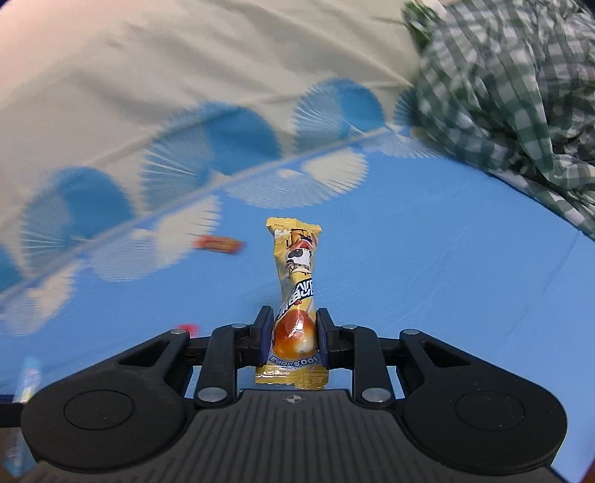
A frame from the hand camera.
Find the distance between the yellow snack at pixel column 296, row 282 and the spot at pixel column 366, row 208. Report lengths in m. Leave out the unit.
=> 0.294
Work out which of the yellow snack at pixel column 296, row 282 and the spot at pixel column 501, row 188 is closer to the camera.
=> yellow snack at pixel column 296, row 282
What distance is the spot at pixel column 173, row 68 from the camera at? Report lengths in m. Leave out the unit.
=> 0.384
